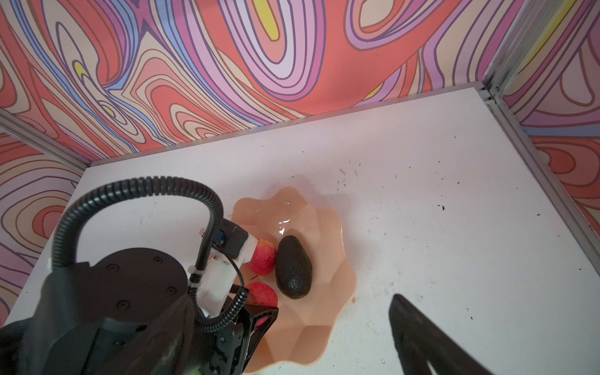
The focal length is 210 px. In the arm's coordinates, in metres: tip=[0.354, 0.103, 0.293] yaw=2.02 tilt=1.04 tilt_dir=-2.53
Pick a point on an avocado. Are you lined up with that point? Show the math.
Avocado: at (292, 261)
Where the gripper would land, going straight down: (331, 319)
Gap right in the image ≈ -0.051 m
Gap up in the image ≈ 0.072 m
Image right, in the arm's axes = (cos(yaw), sin(yaw)) = (cos(2.02), sin(2.02)) = (-0.434, 0.901)
Image up, in the arm's axes = (-sin(yaw), cos(yaw)) = (-0.901, -0.434)
Move = gap right · image right + gap up · image up = -0.051 · (-0.434, 0.901) + 0.072 · (-0.901, -0.434) = (-0.043, -0.077) m
New position = tip + move = (0.354, 0.103) + (-0.043, -0.077) = (0.311, 0.026) m
Distance to move = √((-0.043)² + (-0.077)²) = 0.088 m
Lined up (within 0.02 m)? 0.088 ≥ 0.02, so no
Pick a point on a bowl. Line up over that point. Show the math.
Bowl: at (280, 216)
Where the gripper would land, going straight down: (331, 319)
Gap right in the image ≈ -0.080 m
Gap up in the image ≈ 0.156 m
Image right, in the arm's axes = (cos(yaw), sin(yaw)) = (cos(2.02), sin(2.02)) = (-0.434, 0.901)
Image up, in the arm's axes = (-sin(yaw), cos(yaw)) = (-0.901, -0.434)
Move = gap right · image right + gap up · image up = -0.080 · (-0.434, 0.901) + 0.156 · (-0.901, -0.434) = (-0.106, -0.140) m
New position = tip + move = (0.354, 0.103) + (-0.106, -0.140) = (0.248, -0.037) m
Distance to move = √((-0.106)² + (-0.140)²) = 0.176 m
Lined up to begin with (within 0.02 m)? 0.176 ≥ 0.02, so no
